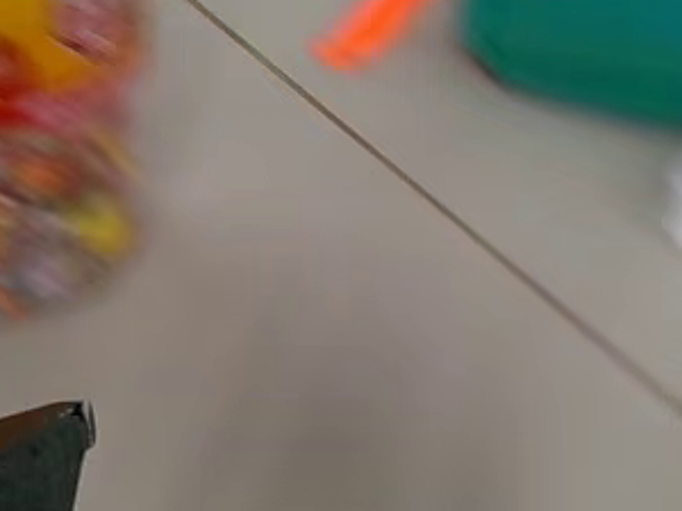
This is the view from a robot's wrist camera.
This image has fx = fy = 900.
How far would I have to move to get from point (360, 146) to point (23, 98) in a straight line in mm? Number only. 192
How far would I have to move to get from point (89, 232) to point (3, 480) in a straight line in mm? Number only. 240
How far would I have to move to get from point (55, 62) to point (23, 3) in a straight line in mm? Number only. 20
